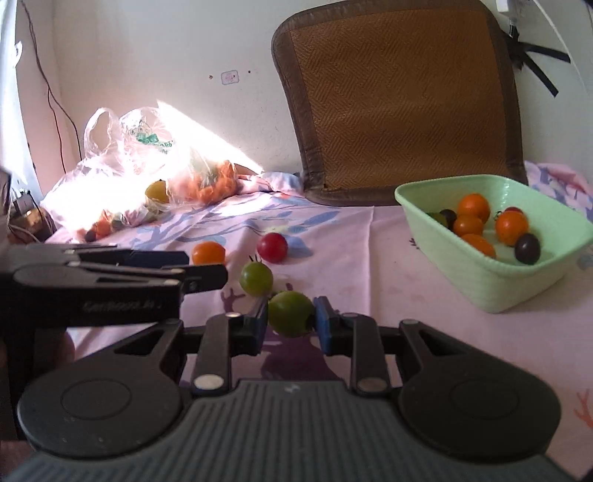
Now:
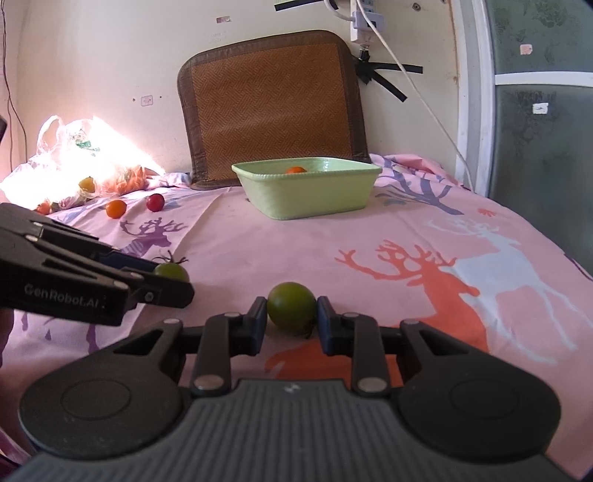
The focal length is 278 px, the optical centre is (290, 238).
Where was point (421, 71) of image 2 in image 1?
[568, 59]
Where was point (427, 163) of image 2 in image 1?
[580, 179]
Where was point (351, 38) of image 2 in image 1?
[498, 7]
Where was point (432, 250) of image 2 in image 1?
out of view
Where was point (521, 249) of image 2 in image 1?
out of view
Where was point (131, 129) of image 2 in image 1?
[212, 115]
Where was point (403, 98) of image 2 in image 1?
[555, 92]
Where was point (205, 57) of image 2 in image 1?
[309, 17]
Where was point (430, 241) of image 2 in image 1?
out of view
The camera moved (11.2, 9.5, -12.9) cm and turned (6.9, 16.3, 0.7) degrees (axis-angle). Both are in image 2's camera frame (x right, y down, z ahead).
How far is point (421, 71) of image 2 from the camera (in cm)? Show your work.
Match in image 1: (568, 59)
Lens distortion: too large to triangulate
Depth ≈ 50.1 cm
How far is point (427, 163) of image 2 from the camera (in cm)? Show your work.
Match in image 1: (580, 179)
Lens distortion: too large to triangulate
Depth ≈ 54.2 cm
